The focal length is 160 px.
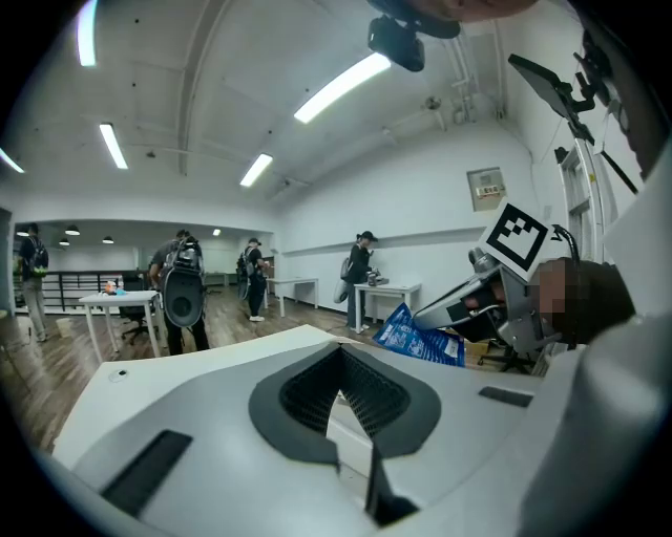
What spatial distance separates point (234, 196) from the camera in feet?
11.951

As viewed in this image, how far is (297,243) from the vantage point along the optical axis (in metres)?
4.050

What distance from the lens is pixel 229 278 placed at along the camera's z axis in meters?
5.565

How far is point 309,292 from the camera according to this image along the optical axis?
12.853 ft

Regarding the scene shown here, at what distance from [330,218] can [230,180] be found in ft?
9.733

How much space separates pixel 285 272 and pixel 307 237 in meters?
1.513

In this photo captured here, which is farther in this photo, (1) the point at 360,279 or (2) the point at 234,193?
(2) the point at 234,193

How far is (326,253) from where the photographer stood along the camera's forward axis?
11.427ft

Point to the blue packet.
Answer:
[420,339]

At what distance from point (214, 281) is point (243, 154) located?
489.9cm

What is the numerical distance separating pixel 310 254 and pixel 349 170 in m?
2.097

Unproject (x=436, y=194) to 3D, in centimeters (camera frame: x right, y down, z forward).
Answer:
(136.0, -100.2, 191.4)

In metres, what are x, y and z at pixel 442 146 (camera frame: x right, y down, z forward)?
(1.511, -1.754, 1.745)

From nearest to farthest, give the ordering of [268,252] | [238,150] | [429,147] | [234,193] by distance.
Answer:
[429,147], [238,150], [234,193], [268,252]

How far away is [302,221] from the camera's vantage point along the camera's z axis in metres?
3.886

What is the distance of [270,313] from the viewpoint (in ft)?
10.698

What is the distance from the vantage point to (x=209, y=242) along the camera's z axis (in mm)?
4823

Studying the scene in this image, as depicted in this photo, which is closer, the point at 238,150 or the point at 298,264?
the point at 238,150
